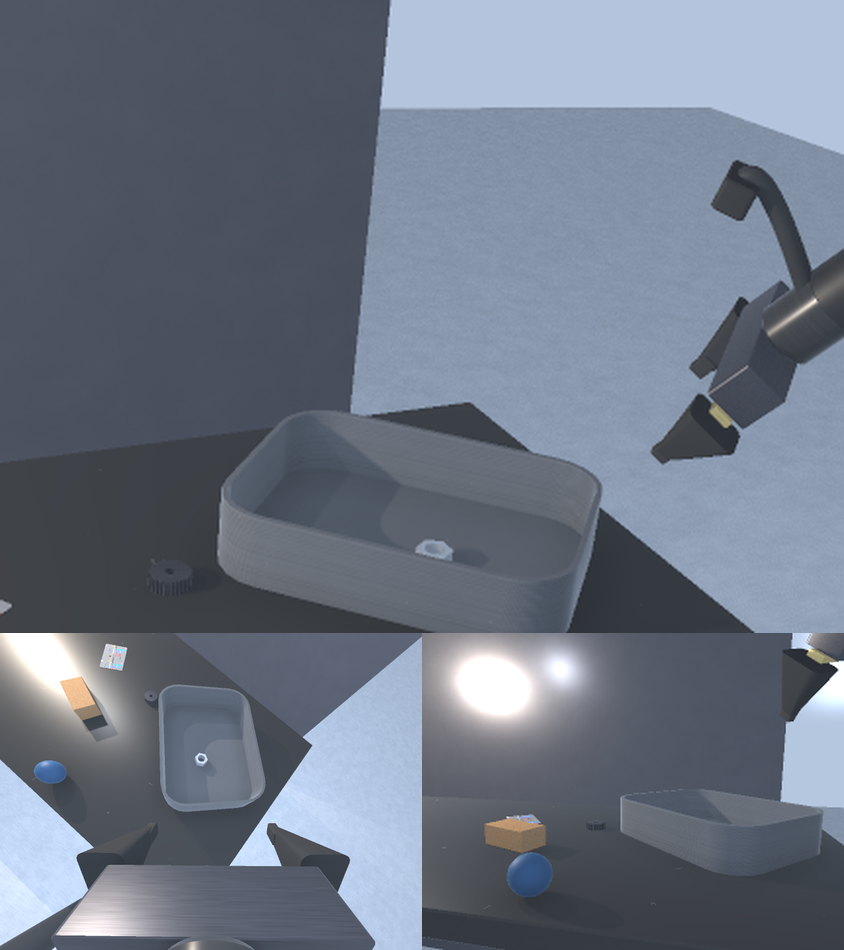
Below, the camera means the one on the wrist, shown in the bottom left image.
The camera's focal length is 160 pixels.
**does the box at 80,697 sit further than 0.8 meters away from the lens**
Nope.

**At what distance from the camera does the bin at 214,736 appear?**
0.406 meters.

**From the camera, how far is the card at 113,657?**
0.423 meters.

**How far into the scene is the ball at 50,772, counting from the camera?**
0.282 meters.

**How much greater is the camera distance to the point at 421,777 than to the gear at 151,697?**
1.131 meters.

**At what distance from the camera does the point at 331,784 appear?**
1.313 meters.

